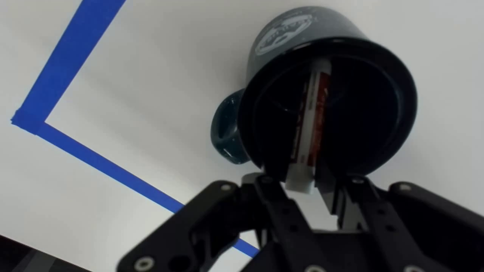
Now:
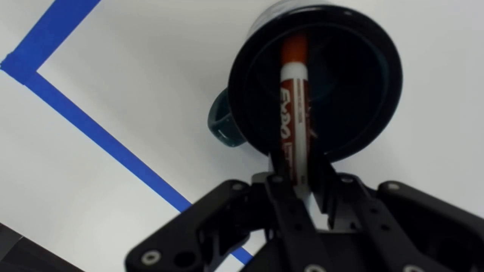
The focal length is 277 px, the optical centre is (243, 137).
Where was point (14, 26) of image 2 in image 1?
[18, 86]
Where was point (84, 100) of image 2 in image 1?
[91, 141]
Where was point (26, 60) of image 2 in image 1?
[34, 113]
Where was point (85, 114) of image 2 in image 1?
[94, 152]
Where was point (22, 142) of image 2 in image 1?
[43, 181]
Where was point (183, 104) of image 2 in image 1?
[183, 134]
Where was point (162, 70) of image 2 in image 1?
[158, 108]
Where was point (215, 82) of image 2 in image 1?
[210, 112]
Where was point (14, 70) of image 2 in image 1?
[24, 123]
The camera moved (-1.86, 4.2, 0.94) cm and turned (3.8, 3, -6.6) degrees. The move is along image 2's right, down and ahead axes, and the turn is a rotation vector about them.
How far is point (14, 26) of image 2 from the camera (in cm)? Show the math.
Match in image 1: (18, 86)
Lens distortion: small
Without the rotation = (18, 86) rotated by (-3.8, -3, 6.6) degrees = (3, 76)
Shift in y = 76 - 26 = 50 px
Pixels from centre = 76 - 137 = -61 px
Depth = (focal length * move down - pixels from centre * move ahead) / shift = (277 * 4.2 - (-61) * 0.94) / 50 = (1163.4 - (-57.34)) / 50 = 1220.74 / 50 = 24.4 cm
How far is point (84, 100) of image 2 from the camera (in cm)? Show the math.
Match in image 1: (91, 141)
Lens distortion: small
Without the rotation = (91, 141) rotated by (-3.8, -3, 6.6) degrees = (71, 141)
Shift in y = 141 - 100 = 41 px
Pixels from centre = 141 - 137 = 4 px
Depth = (focal length * move down - pixels from centre * move ahead) / shift = (277 * 4.2 - 4 * 0.94) / 41 = (1163.4 - 3.76) / 41 = 1159.64 / 41 = 28.3 cm
